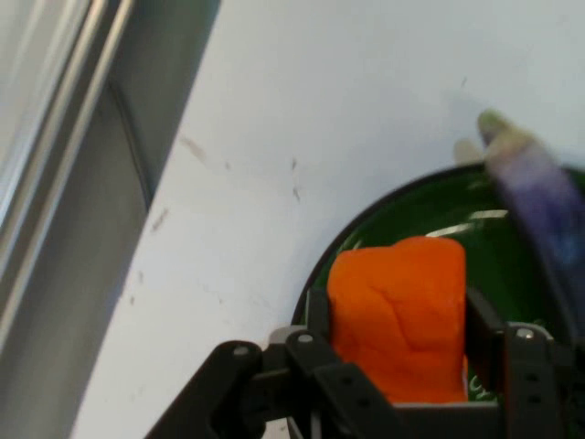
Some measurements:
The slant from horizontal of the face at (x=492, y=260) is 8°.
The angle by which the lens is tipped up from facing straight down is 22°.
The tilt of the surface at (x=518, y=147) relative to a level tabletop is 6°.
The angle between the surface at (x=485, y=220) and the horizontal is 34°.
